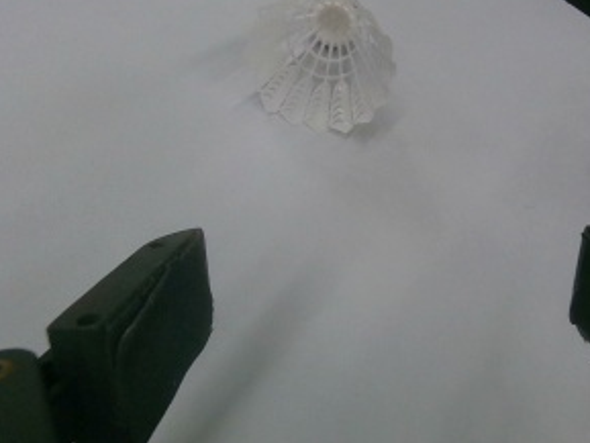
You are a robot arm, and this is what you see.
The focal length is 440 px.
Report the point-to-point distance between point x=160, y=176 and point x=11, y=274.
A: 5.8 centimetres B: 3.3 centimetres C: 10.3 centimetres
A
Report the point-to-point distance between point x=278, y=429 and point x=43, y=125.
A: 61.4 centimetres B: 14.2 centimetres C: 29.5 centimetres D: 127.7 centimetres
B
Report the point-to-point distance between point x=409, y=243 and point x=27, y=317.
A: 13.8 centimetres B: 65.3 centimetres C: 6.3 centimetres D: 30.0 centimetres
A
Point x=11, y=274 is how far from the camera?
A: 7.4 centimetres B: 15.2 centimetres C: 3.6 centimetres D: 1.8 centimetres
B
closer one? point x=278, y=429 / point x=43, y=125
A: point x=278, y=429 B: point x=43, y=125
A
